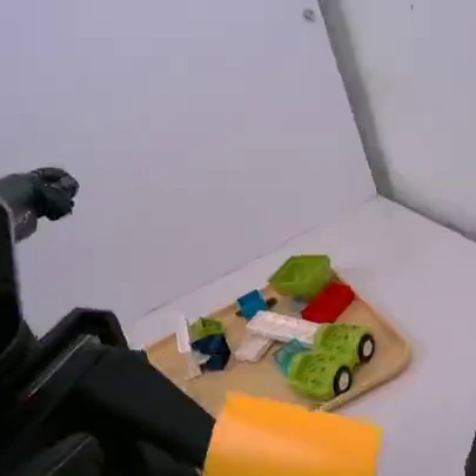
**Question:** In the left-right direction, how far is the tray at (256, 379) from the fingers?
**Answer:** left 1.3 inches

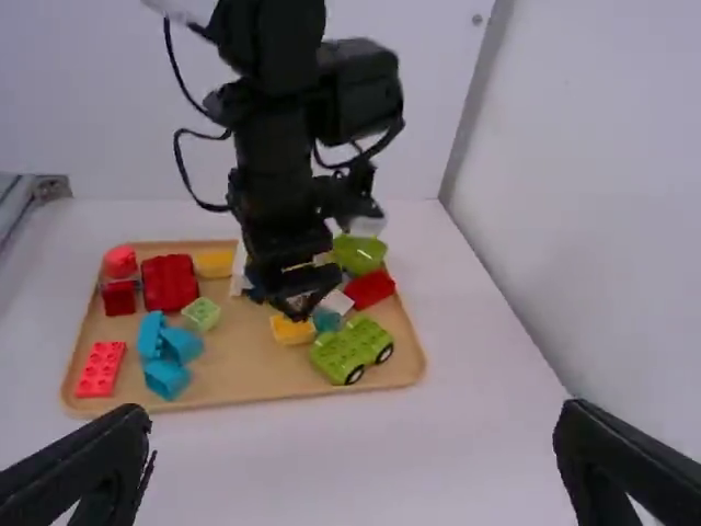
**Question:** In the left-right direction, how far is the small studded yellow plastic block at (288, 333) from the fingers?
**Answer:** left 2.9 inches

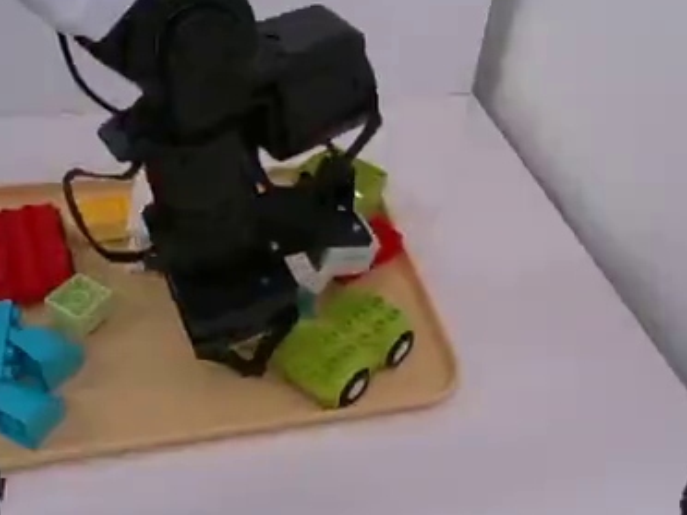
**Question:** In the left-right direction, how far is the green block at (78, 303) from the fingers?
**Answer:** left 7.2 inches

